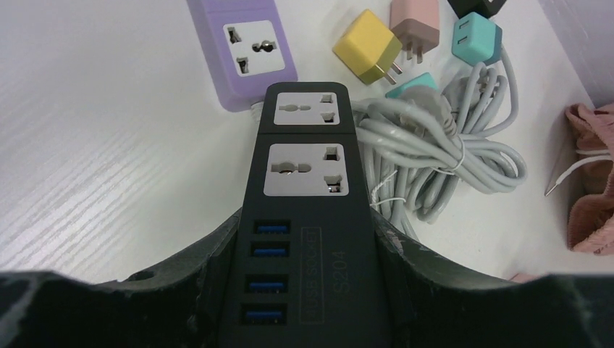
Should someone push the yellow plug near column 367, row 47 rightward, as the camera sees it, to bring it within the gripper's reach?
(a) no
(b) yes
=> (a) no
Someone named the side of the purple power strip near column 242, row 86 that the yellow plug near column 367, row 47 is on and got it wrong. Which side did they name, left or right?
(a) right
(b) left
=> (b) left
If the photo were rotated 90 degrees clockwise, which would be further right: the purple power strip near column 242, row 86 or the black power strip near column 305, row 295?
(a) the purple power strip
(b) the black power strip
=> (a) the purple power strip
